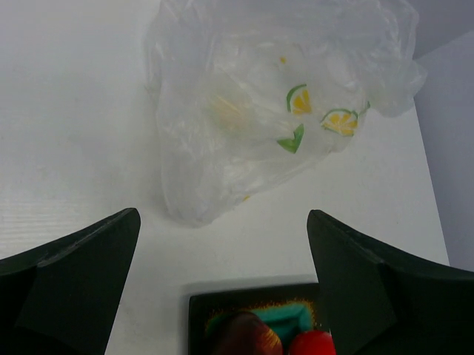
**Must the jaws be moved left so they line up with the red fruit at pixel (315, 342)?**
No

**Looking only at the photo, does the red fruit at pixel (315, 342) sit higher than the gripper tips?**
No

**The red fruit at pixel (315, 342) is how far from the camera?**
About 31.7 cm

